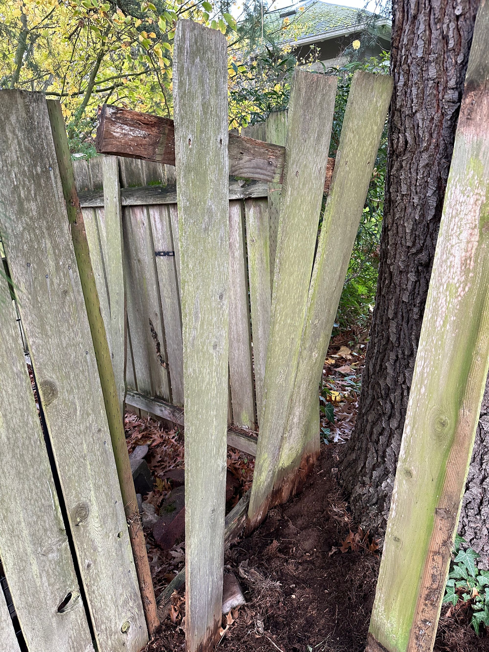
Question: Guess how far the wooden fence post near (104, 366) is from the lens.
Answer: The wooden fence post near (104, 366) sits about 52 in away.

